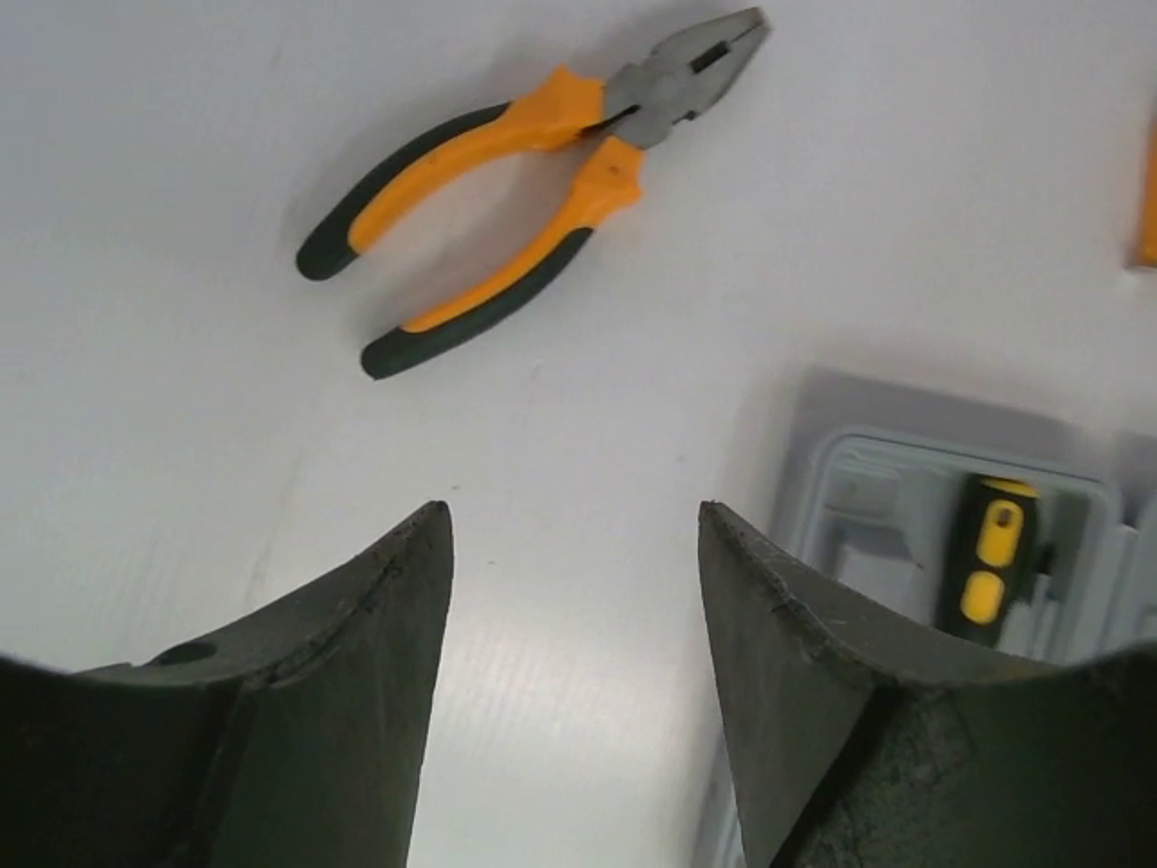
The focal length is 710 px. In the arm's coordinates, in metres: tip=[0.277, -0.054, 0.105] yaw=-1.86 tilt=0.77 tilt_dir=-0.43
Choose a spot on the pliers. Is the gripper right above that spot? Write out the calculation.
Pliers: pixel (689, 71)
Where the gripper would land: (540, 459)
Error right in the picture ≈ 0.047 m
Error up in the picture ≈ 0.122 m
Picture right, in the arm's axes = (cos(yaw), sin(yaw)) = (cos(-1.86), sin(-1.86)) = (-0.285, -0.958)
Picture up, in the arm's axes = (-sin(yaw), cos(yaw)) = (0.958, -0.285)
Move = error right · picture right + error up · picture up = 0.047 · (-0.285, -0.958) + 0.122 · (0.958, -0.285) = (0.103, -0.080) m
Target = tip + move = (0.277, -0.054) + (0.103, -0.080) = (0.380, -0.134) m
Distance to move = √(0.103² + (-0.080)²) = 0.130 m
Lined up (within 0.02 m)? 0.130 ≥ 0.02, so no
